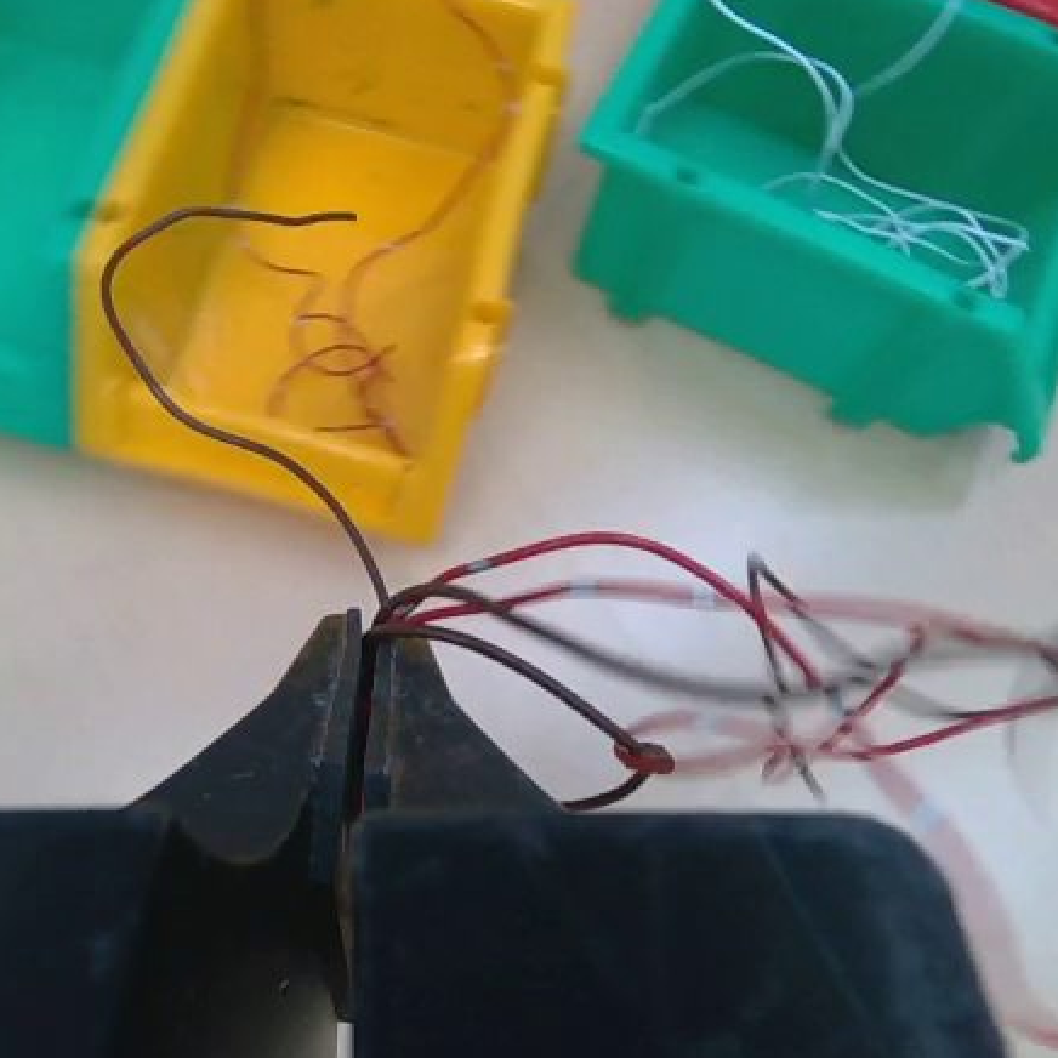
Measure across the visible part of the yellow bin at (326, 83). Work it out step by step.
Real span: about 11.9 cm
Opposite edges: (117, 167), (508, 274)
Apparent span = sqrt((508 - 117)^2 + (274 - 167)^2) = 405 px
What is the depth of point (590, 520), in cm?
33.4
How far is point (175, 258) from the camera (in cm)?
31.7
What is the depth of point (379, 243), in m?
0.360
